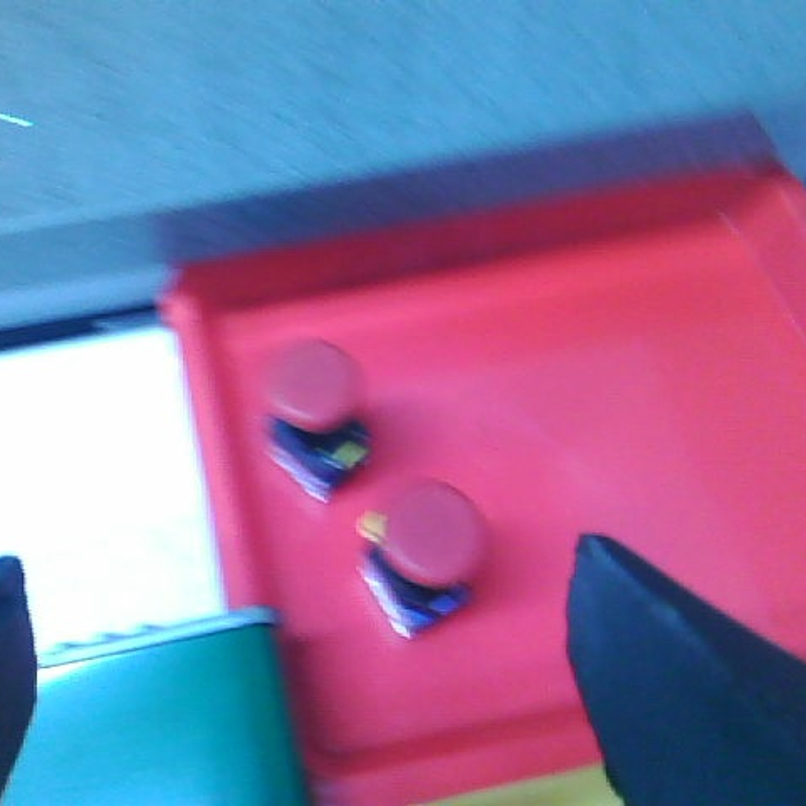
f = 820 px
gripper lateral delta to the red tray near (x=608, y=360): right: 15.8 centimeters
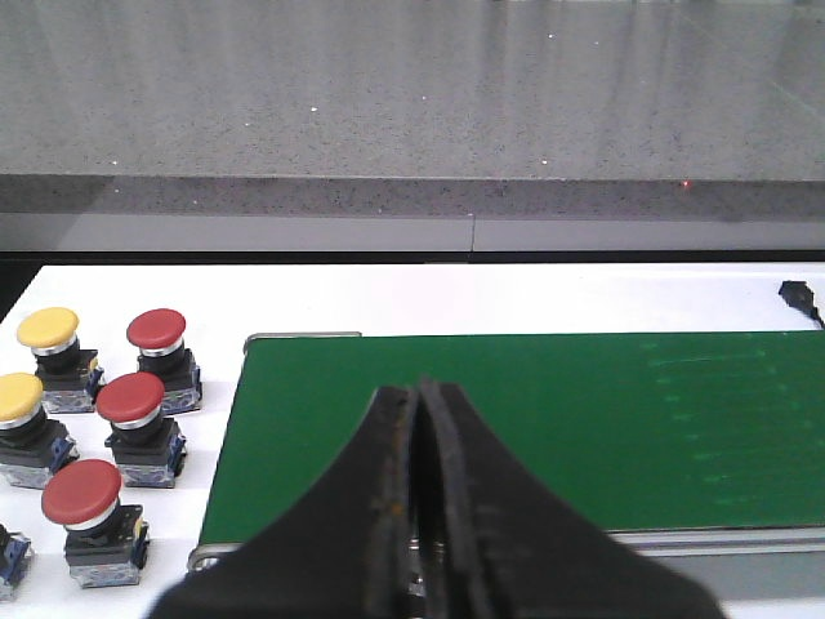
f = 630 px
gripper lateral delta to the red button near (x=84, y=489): left: 16.8 centimeters
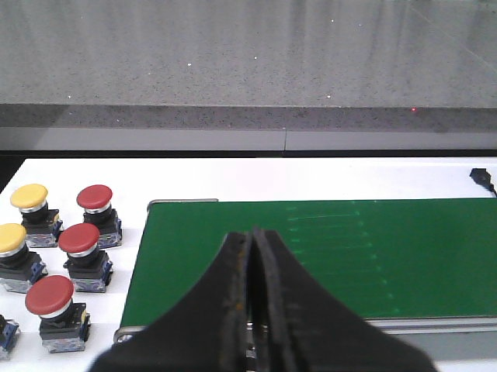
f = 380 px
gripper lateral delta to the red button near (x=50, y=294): left: 16.7 centimeters
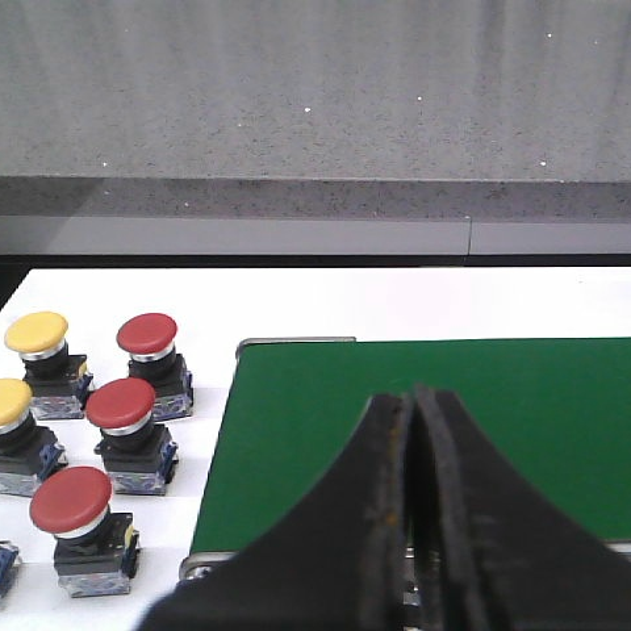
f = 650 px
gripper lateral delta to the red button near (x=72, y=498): left: 16.7 centimeters
